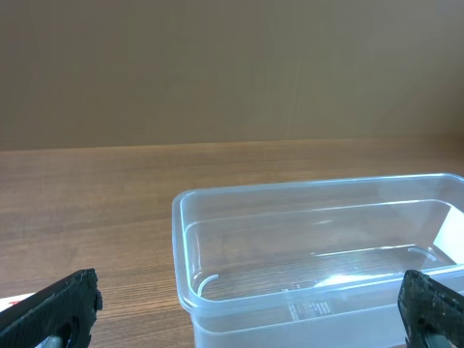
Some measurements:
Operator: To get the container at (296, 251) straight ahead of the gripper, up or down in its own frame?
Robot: down
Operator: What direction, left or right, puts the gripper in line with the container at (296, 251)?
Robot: right
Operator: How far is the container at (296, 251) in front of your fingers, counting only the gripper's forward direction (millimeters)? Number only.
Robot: 202
